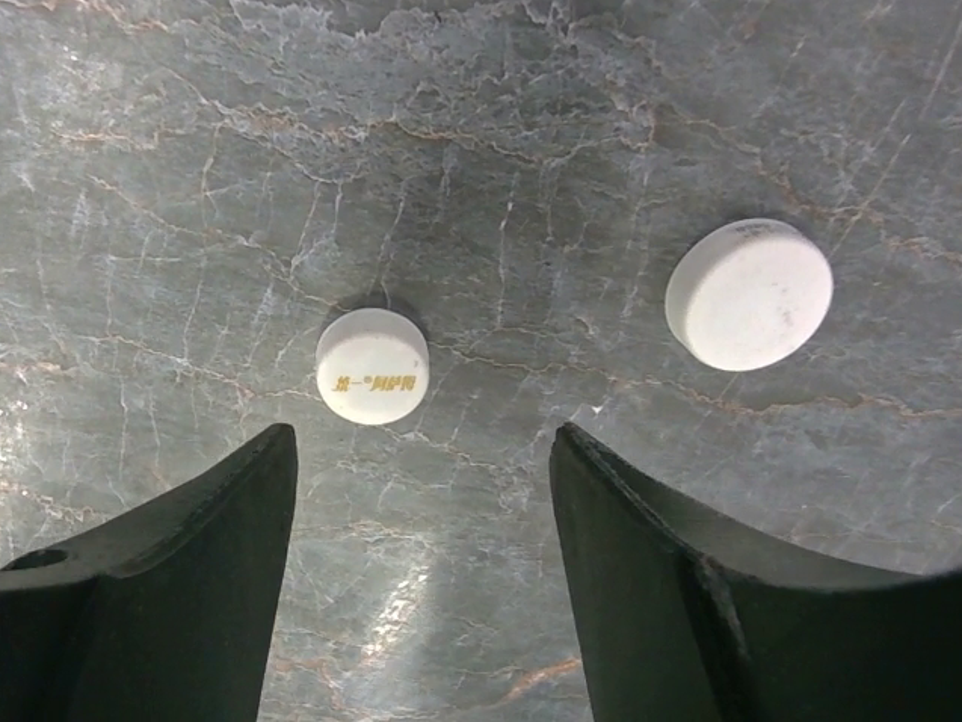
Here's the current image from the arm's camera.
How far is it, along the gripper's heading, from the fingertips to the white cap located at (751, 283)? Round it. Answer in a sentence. I'd say 4 centimetres.
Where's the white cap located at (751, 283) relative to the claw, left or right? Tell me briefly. The white cap located at (751, 283)? right.
